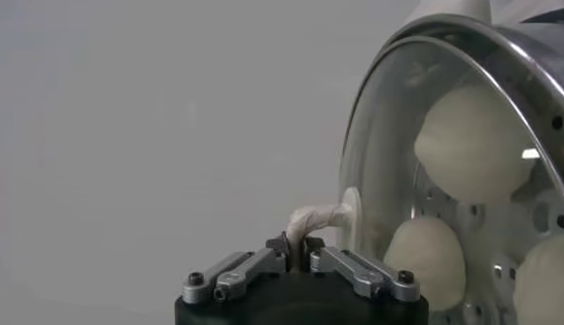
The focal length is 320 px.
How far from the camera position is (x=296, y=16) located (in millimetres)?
596

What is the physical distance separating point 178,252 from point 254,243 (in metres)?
0.131

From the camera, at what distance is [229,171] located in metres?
0.560

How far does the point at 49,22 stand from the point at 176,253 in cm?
45.8

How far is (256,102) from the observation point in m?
0.576

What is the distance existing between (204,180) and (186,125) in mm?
102

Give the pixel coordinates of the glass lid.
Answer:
(389, 162)

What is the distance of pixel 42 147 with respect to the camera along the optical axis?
1.720ft

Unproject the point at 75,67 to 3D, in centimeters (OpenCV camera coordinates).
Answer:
(-35.9, -16.5, 54.4)

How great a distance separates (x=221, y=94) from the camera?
572 mm

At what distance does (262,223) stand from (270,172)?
0.091 m

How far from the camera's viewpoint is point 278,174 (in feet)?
1.866

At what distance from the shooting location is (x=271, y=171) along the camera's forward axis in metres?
0.568

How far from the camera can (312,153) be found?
57.8cm

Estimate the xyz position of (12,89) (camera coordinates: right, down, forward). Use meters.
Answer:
(-0.464, -0.125, 0.533)
